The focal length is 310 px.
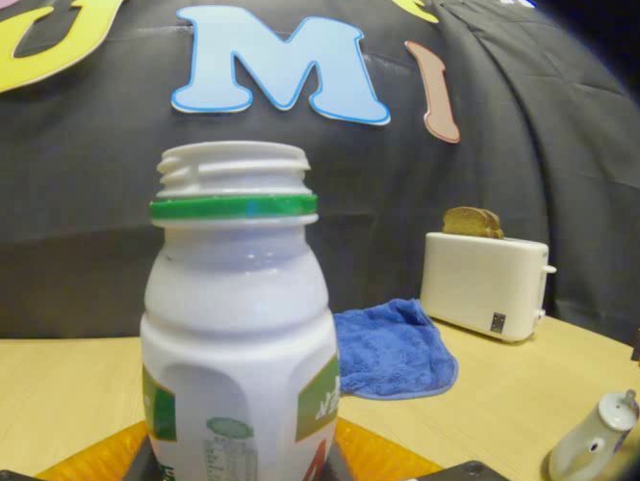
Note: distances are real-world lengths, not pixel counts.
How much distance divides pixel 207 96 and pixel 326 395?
0.464 m

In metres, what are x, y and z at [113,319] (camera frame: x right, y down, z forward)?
(-0.291, 0.124, 0.353)

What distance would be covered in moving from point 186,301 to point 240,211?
0.025m

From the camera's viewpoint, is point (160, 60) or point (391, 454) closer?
point (391, 454)

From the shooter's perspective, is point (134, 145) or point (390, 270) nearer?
point (134, 145)

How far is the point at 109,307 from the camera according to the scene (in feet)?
1.148

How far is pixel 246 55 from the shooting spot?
1.383 ft

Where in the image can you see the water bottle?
[235, 335]

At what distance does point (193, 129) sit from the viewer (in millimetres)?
396

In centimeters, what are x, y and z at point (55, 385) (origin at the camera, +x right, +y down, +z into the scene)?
(-27.7, 17.4, 20.4)

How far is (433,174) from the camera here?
1.958 feet

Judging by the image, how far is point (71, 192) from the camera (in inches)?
12.64

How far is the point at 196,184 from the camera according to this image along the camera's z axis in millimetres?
65

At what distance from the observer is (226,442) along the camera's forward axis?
58 millimetres

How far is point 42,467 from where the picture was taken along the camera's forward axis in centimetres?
9.1

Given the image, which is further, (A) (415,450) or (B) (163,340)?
(A) (415,450)

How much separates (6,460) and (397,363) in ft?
1.309

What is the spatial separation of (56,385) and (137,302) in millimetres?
183
